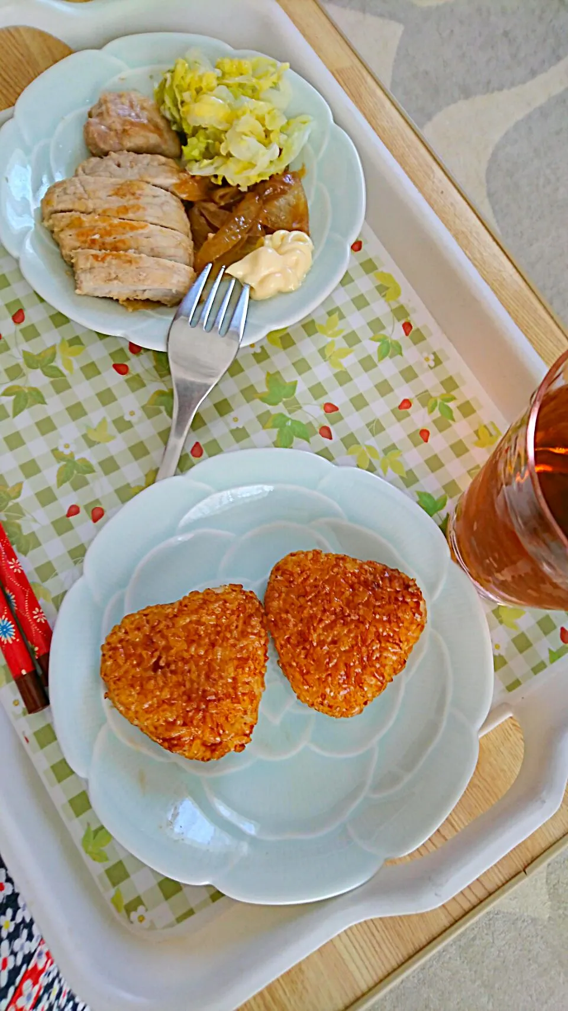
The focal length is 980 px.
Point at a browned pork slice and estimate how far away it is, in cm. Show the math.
Location: (115, 201)
Opposite edges: (45, 193), (184, 210)
Size in the image = √((184 - 45)² + (210 - 193)²) = 140 px
Actual size ≈ 6.4 cm
Distance = focal length × actual size / size in the image = 980 × 6.4 / 140 = 44.8 cm
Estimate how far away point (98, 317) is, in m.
0.44
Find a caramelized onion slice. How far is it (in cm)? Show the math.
Location: (229, 231)
Opposite edges: (195, 269), (260, 198)
Size in the image = √((260 - 195)² + (269 - 198)²) = 96 px
Actual size ≈ 4.6 cm
Distance = focal length × actual size / size in the image = 980 × 4.6 / 96 = 47.0 cm
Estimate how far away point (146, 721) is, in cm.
38.9
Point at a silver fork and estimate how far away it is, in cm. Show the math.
Location: (198, 356)
Opposite edges: (160, 479), (222, 267)
Size in the image = √((222 - 160)² + (479 - 267)²) = 221 px
Actual size ≈ 10.1 cm
Distance = focal length × actual size / size in the image = 980 × 10.1 / 221 = 44.8 cm
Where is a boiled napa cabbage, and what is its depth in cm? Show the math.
Location: (232, 116)
Opposite edges: (168, 72), (293, 159)
Size in the image = √((293 - 168)² + (159 - 72)²) = 152 px
Actual size ≈ 7.4 cm
Distance = focal length × actual size / size in the image = 980 × 7.4 / 152 = 47.7 cm
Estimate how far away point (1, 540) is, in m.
0.42
